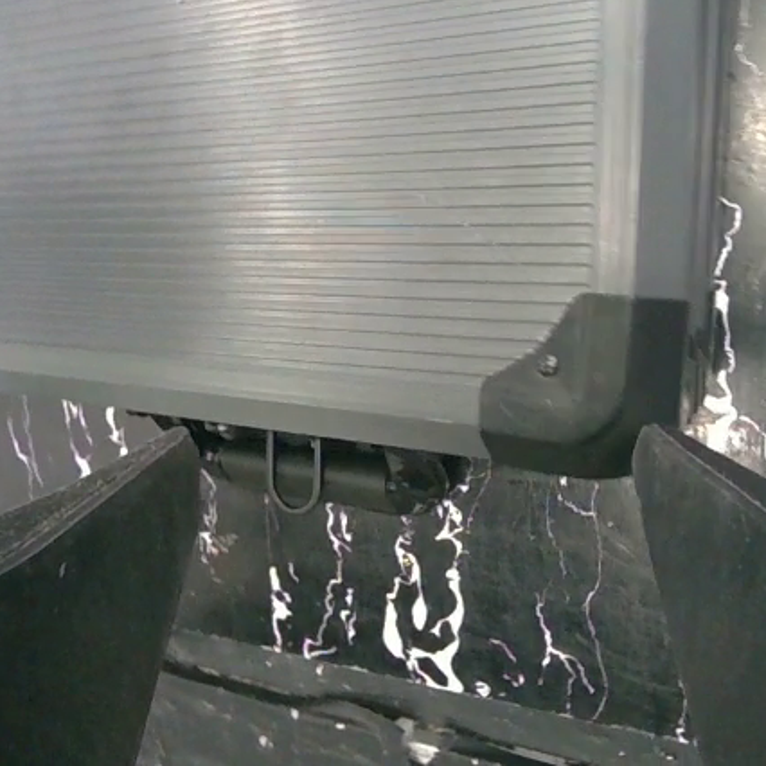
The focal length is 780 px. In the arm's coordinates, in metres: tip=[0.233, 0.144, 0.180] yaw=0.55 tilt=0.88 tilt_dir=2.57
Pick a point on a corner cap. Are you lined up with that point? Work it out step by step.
Corner cap: at (574, 380)
Spot straight below the gripper: (525, 393)
Gap right in the picture: about 0.012 m
Gap up in the picture: about 0.004 m
Picture right, in the arm's axes = (cos(yaw), sin(yaw)) = (cos(0.55), sin(0.55)) = (0.853, 0.523)
Picture up, in the arm's axes = (-sin(yaw), cos(yaw)) = (-0.523, 0.853)
Move = gap right * picture right + gap up * picture up = 0.012 * (0.853, 0.523) + 0.004 * (-0.523, 0.853) = (0.008, 0.010) m
Target = tip + move = (0.233, 0.144) + (0.008, 0.010) = (0.241, 0.154) m
Distance to move = sqrt(0.008^2 + 0.010^2) = 0.013 m
Lined up (within 0.02 m)? 0.013 < 0.02, so yes
